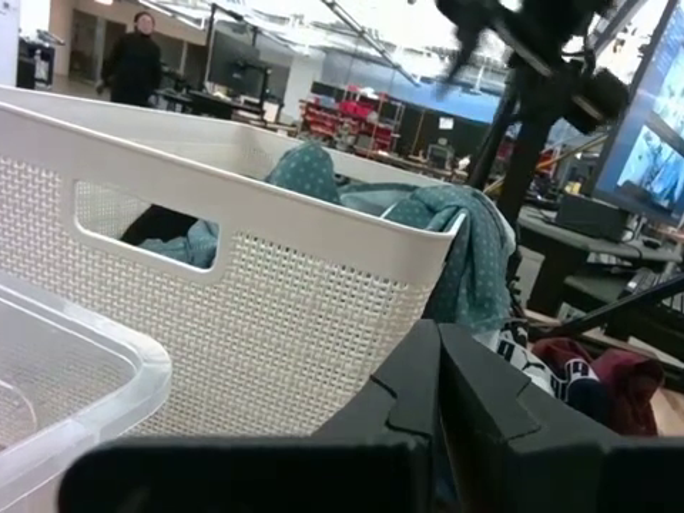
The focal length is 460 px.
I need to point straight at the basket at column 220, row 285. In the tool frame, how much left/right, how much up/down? Left 0.096 metres / down 0.033 metres.
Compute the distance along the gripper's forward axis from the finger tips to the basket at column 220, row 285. Approximately 0.111 metres.
